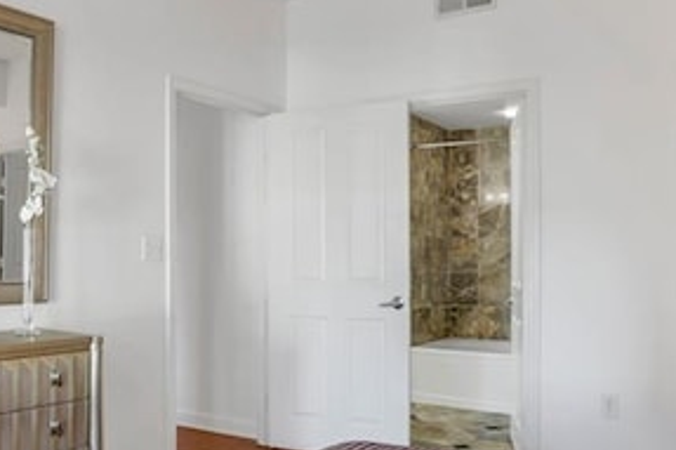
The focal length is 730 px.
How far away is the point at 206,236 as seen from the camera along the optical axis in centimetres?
483

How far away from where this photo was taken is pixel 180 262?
4.91 meters

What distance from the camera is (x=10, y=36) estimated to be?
9.29 feet

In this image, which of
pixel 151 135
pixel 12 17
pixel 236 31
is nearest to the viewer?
pixel 12 17

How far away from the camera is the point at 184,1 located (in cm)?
379

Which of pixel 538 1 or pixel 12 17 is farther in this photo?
pixel 538 1

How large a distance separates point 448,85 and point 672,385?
1.87 metres

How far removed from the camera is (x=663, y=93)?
3681mm

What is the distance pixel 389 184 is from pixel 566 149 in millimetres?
922

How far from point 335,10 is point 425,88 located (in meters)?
0.79

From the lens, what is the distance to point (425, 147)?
20.7 ft

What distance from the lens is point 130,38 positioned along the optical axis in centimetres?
342

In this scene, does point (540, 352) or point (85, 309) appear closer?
point (85, 309)

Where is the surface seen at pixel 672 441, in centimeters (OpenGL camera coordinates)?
(153, -102, -354)

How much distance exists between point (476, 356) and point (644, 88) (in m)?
2.61

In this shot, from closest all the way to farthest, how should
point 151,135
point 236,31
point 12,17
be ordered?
point 12,17, point 151,135, point 236,31

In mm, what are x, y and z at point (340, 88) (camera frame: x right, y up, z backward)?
(-6, 809, -4464)

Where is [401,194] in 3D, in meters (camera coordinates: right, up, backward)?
(0.34, 0.16, -4.15)

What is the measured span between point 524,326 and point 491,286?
8.73 feet

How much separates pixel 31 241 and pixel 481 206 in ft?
14.9

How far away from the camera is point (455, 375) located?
5.82m

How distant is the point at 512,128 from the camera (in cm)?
588
